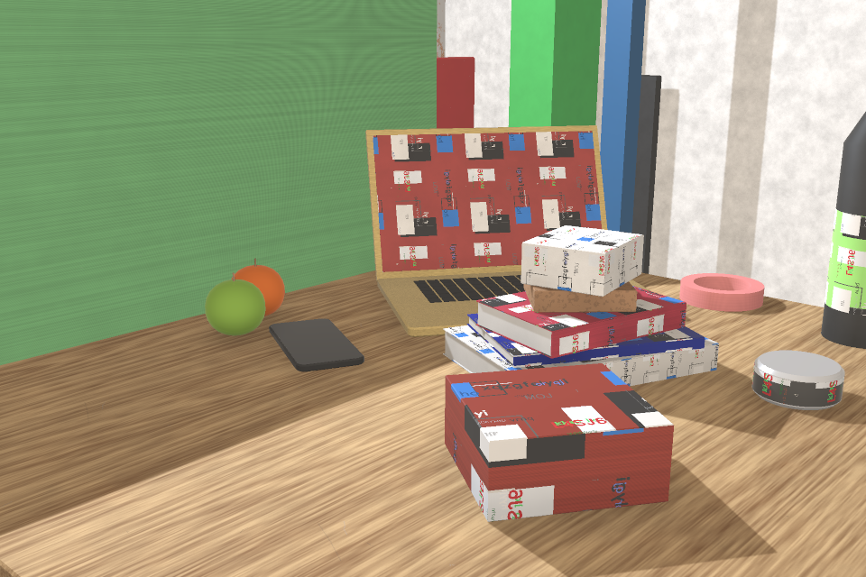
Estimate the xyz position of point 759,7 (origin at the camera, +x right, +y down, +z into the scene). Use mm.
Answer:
(1175, -1013, 3344)

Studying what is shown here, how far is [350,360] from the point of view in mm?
1017

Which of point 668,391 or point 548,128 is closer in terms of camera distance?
point 668,391

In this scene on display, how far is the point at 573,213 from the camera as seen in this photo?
4.619ft

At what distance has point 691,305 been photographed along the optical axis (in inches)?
49.22

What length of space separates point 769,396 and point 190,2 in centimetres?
88.8

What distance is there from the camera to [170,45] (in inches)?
48.84

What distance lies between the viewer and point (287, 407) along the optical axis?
908mm

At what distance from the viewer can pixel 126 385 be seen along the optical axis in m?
0.963

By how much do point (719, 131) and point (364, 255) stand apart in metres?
2.362

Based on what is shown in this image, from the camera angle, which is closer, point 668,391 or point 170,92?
point 668,391

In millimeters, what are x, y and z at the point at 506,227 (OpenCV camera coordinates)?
(110, -91, 1384)

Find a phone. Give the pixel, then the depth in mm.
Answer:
(315, 344), 1064 mm

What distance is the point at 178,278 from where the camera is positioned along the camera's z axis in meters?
1.315

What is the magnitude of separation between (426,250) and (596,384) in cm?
60.2

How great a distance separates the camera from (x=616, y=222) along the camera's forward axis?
3.083 meters

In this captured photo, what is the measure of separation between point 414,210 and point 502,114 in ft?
9.845

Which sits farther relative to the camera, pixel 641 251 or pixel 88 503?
pixel 641 251
